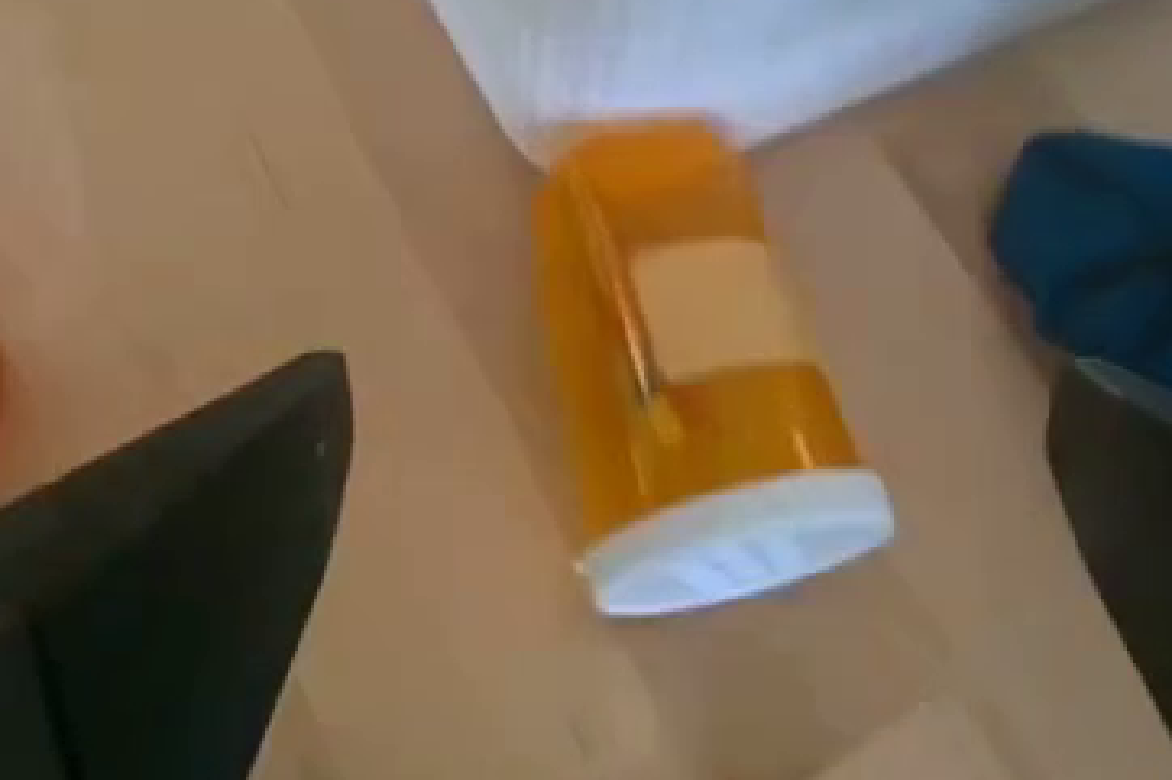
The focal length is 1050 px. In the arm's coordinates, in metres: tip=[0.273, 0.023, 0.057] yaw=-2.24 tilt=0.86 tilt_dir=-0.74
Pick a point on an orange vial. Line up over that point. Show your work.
Orange vial: pixel (681, 360)
Going straight down, the gripper lands at: (665, 497)
Offset right in the picture ≈ 0.002 m
Offset up in the picture ≈ 0.018 m
Picture right, in the arm's axes = (cos(yaw), sin(yaw)) = (cos(-2.24), sin(-2.24)) = (-0.620, -0.784)
Picture up, in the arm's axes = (-sin(yaw), cos(yaw)) = (0.784, -0.620)
Move = offset right × picture right + offset up × picture up = 0.002 × (-0.620, -0.784) + 0.018 × (0.784, -0.620) = (0.013, -0.013) m
New position = tip + move = (0.273, 0.023) + (0.013, -0.013) = (0.286, 0.010) m
Length of the move = √(0.013² + (-0.013)²) = 0.018 m
Already lined up (within 0.02 m)? 0.018 < 0.02, so yes
